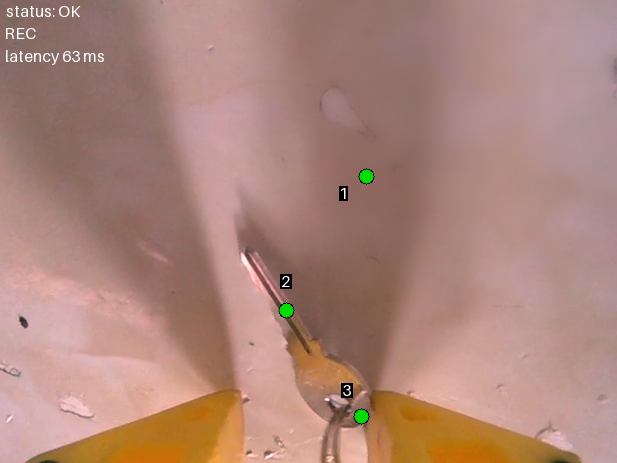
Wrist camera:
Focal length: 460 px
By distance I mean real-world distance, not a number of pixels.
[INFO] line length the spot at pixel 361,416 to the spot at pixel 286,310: 27 millimetres.
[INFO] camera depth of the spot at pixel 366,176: 85 millimetres.
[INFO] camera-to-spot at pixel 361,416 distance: 93 millimetres.
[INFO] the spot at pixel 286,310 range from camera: 90 millimetres.
